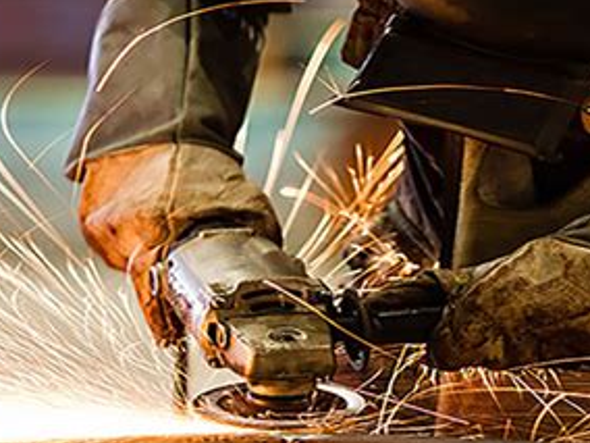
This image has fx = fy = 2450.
What's the physical length of the cutting disc?
0.1 m
Would a 0.071 m slot accommodate the grinder handle widthwise? Answer yes or no.
Yes
